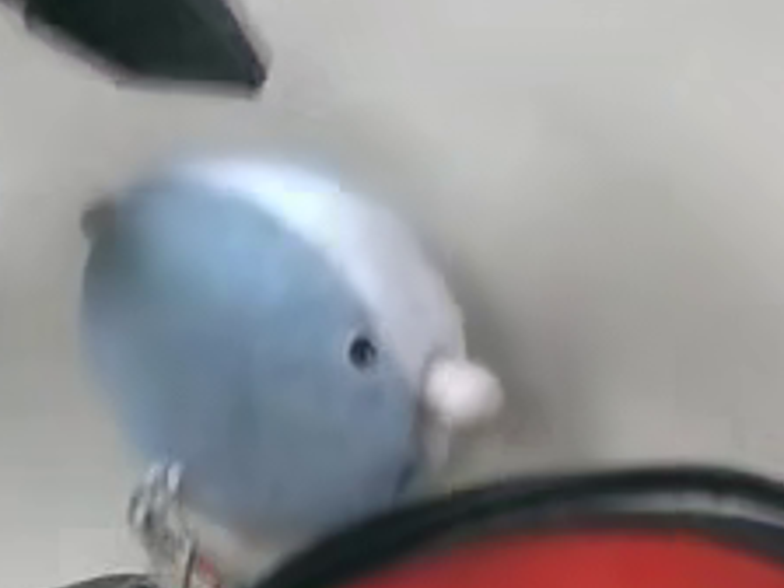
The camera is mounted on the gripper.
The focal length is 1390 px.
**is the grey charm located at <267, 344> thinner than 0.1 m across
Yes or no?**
yes

